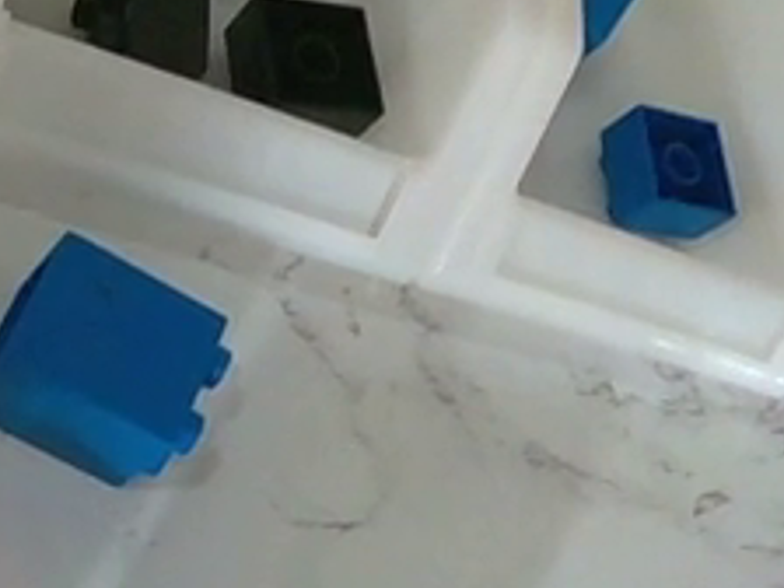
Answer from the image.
Operator: If you rotated this photo by 180 degrees, would the blue lego at pixel (99, 362) be the lower of the two, compared with the small black block at pixel (302, 57)?
Robot: No.
Operator: On a mirror-reversed display of this view, which side of the small black block at pixel (302, 57) would the blue lego at pixel (99, 362) show up on, right or left?
Robot: Right.
Operator: With x set to the blue lego at pixel (99, 362)'s center column, would img[:, x:] contain the small black block at pixel (302, 57)'s center?
Robot: Yes.
